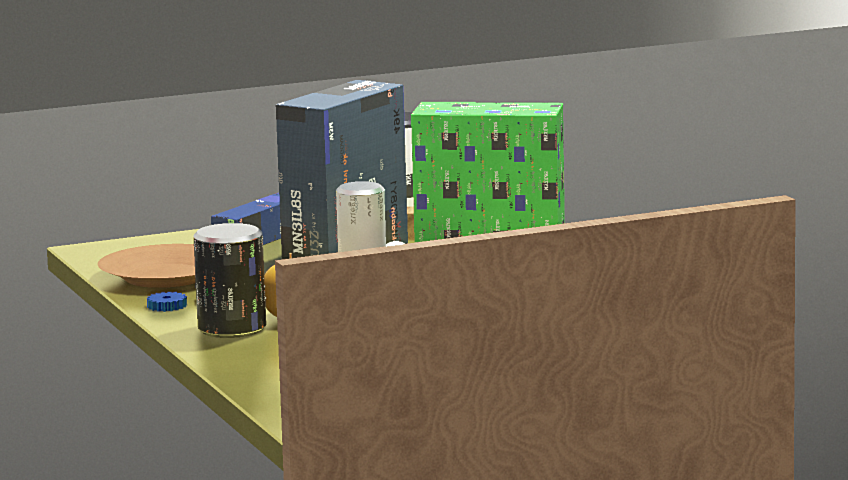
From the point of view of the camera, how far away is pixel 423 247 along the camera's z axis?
2.648 meters

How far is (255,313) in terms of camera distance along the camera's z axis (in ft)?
9.988

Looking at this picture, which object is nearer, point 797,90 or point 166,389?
point 166,389

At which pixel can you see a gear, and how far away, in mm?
(166, 301), 3152 mm

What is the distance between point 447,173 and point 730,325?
17.55 inches

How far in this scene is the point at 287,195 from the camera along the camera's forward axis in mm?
3258

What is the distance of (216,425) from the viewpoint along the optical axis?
16.705ft

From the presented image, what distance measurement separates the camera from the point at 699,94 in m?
7.864

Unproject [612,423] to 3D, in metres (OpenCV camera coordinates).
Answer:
(0.183, 0.178, 2.767)

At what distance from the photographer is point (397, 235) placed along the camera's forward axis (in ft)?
11.013

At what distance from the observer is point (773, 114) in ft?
24.863

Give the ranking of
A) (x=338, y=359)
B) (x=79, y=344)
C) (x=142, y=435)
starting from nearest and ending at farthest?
(x=338, y=359) → (x=142, y=435) → (x=79, y=344)

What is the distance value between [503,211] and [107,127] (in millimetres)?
4638

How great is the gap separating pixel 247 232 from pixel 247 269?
0.134ft

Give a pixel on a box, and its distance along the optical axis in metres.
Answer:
(336, 156), 3.233 metres

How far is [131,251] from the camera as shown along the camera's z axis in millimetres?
3346

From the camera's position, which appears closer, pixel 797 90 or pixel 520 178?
pixel 520 178

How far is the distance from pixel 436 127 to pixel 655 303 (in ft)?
1.447

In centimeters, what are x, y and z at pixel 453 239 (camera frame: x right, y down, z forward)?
(2.8, 0.0, 267.3)
